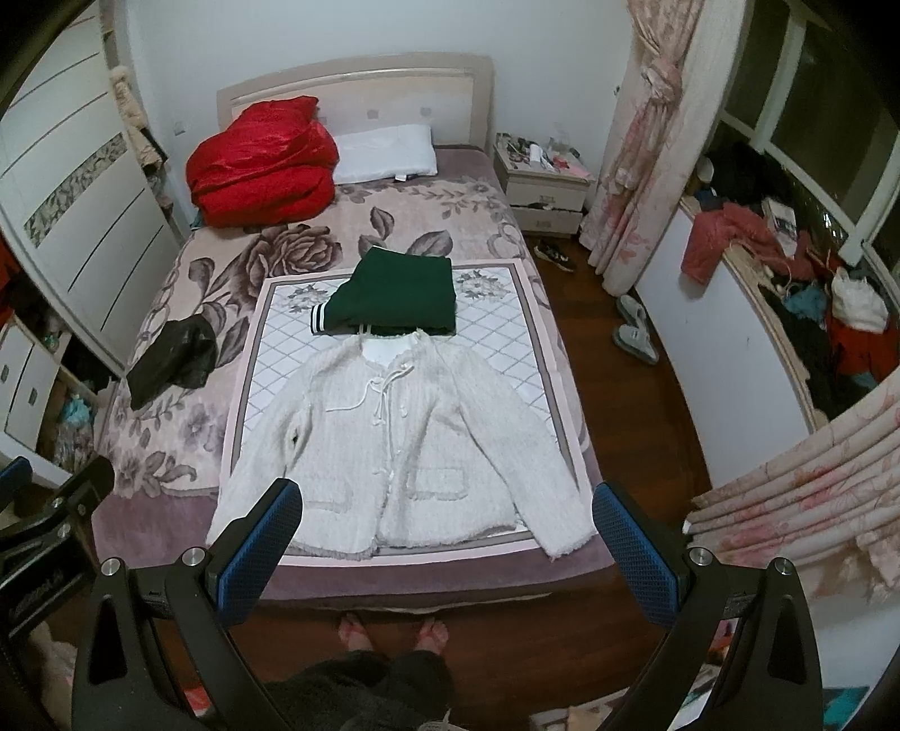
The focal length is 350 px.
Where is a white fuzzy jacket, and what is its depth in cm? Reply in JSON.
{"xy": [394, 445], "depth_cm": 73.6}
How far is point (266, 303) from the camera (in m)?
0.94
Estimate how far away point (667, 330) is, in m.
1.36
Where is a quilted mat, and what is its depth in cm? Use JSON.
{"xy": [495, 332], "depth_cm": 90.2}
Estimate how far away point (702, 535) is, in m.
0.92
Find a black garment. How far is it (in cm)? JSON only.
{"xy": [175, 355], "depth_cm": 75.0}
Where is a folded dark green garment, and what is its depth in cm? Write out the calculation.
Pixel: (394, 298)
Opposite edges: (336, 290), (455, 292)
Span in the image = √((455 - 336)² + (292 - 290)²) = 119 px
Actual span ≈ 32.0 cm
Depth = focal length × actual span / span in the image = 350 × 32.0 / 119 = 94.1 cm
